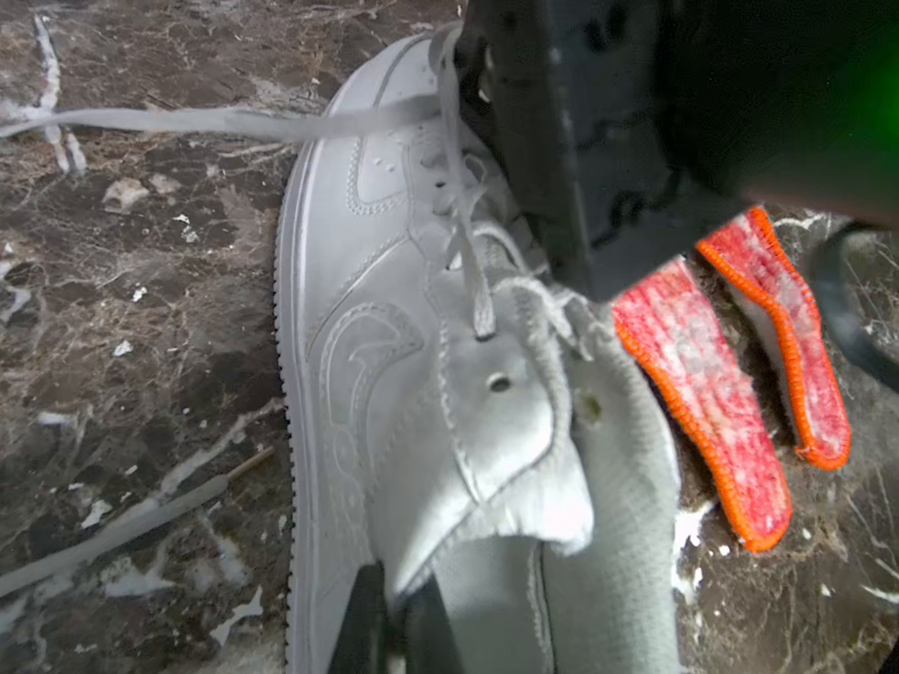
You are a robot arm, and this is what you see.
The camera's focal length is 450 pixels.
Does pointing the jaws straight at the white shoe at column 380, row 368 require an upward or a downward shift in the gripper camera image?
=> Up.
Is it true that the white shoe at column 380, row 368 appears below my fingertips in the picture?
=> No.
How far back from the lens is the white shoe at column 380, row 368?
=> Approximately 116mm.
